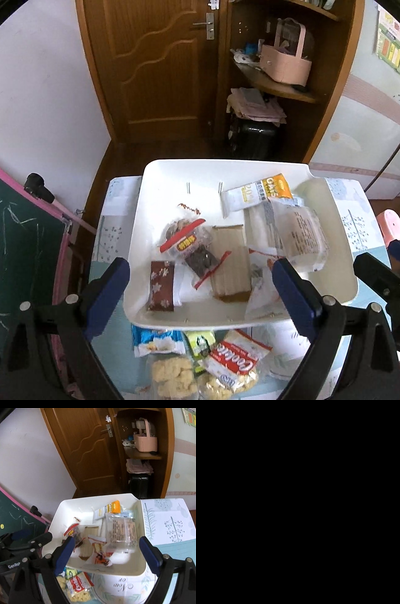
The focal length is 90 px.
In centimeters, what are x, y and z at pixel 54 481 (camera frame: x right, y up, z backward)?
(-59.5, 33.6, -111.8)

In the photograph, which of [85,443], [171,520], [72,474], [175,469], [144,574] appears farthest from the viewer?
[72,474]

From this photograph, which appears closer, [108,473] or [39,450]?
[39,450]

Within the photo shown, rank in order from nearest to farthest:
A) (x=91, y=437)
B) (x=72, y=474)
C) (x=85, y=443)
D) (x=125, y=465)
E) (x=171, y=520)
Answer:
1. (x=171, y=520)
2. (x=91, y=437)
3. (x=85, y=443)
4. (x=125, y=465)
5. (x=72, y=474)

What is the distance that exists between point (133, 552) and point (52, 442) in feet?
4.93

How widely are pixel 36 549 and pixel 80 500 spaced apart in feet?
0.86

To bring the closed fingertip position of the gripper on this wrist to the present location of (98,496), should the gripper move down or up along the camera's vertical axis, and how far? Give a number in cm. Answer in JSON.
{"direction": "up", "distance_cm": 7.6}

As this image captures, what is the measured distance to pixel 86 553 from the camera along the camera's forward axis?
0.891 feet

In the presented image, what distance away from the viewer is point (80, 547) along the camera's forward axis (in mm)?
291

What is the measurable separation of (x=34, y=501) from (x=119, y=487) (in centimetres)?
124.9

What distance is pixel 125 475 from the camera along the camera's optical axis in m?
1.31

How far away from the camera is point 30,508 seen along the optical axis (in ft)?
2.46

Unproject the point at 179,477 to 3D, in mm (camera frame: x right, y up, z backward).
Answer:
(698, 267, -543)

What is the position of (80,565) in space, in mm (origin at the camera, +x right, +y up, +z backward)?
(-62, -192, -256)

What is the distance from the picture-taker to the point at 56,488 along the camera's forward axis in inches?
45.71

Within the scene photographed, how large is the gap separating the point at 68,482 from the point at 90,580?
1.46m

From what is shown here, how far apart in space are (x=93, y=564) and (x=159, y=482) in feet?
2.80

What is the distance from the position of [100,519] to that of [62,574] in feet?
0.83

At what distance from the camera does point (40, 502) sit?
0.90m

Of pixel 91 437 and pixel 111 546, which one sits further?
pixel 91 437

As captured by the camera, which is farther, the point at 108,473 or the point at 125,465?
the point at 108,473

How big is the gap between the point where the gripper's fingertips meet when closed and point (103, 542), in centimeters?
12.0

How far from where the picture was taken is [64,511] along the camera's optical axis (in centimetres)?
38.1

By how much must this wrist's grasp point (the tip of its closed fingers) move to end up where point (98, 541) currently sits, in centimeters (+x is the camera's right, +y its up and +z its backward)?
(-1.4, -5.2, -11.2)

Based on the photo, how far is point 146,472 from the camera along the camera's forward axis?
839 millimetres

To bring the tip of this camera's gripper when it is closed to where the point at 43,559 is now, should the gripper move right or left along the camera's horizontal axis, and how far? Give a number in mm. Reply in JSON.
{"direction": "left", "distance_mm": 65}

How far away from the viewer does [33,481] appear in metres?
0.79
